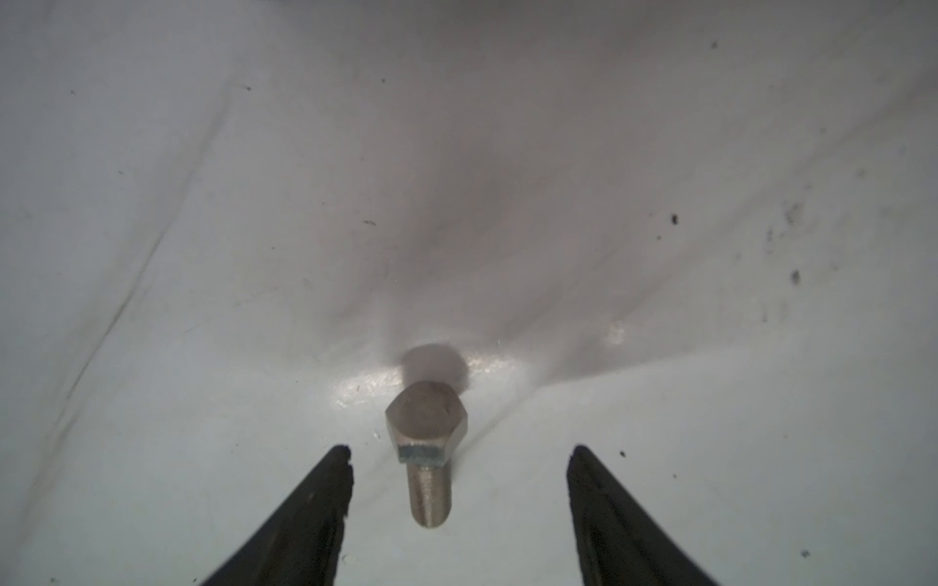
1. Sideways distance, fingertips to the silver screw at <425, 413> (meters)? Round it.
Around 0.01 meters left.
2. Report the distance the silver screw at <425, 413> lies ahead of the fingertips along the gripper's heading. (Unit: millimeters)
Around 13 millimeters forward.
